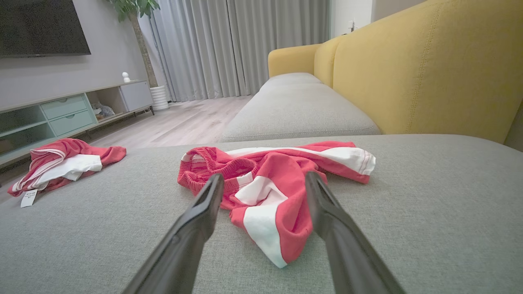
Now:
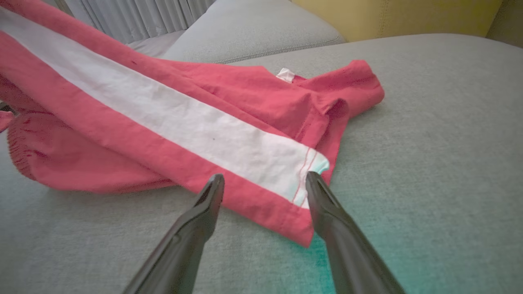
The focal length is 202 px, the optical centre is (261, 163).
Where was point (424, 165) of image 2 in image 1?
[429, 232]
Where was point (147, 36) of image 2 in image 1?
[206, 97]
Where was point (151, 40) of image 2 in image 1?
[209, 101]
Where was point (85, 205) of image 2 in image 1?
hidden
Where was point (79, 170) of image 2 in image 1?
hidden
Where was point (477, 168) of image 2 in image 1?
[465, 238]
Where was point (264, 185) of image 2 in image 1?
hidden
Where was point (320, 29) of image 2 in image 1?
[358, 118]
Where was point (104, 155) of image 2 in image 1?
[228, 193]
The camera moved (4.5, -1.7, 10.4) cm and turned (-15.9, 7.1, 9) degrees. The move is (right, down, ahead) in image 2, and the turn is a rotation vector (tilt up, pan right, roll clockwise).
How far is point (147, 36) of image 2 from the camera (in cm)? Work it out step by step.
Same point in image 1: (206, 97)
Lens distortion: small
With the camera's turn undone = (206, 97) rotated by (15.9, -7.1, -9) degrees = (151, 36)
Parallax in x = 151 - 147 = 4 px, too small to triangulate
Depth by eye ≈ 319.2 cm
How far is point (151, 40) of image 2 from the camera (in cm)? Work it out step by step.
Same point in image 1: (209, 101)
Lens distortion: small
With the camera's turn undone = (209, 101) rotated by (15.9, -7.1, -9) degrees = (156, 41)
Parallax in x = 156 - 151 = 5 px, too small to triangulate
Depth by eye ≈ 293.7 cm
